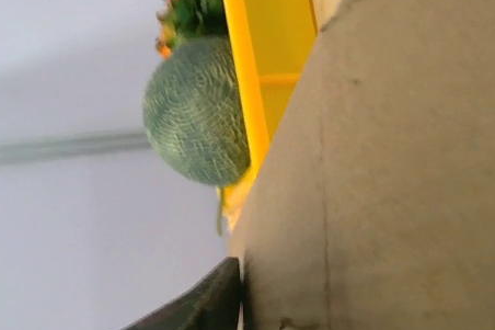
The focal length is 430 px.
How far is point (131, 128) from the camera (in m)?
0.910
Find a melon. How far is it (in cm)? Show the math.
Position in the image: (193, 115)
Opposite edges: (180, 45), (204, 183)
Apparent size = √((204 - 180)² + (183 - 45)²) = 140 px
Physical size ≈ 10.5 cm
Depth = focal length · physical size / apparent size = 430 · 10.5 / 140 = 32.2 cm
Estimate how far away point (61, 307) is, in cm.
78.0
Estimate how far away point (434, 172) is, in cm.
6.9
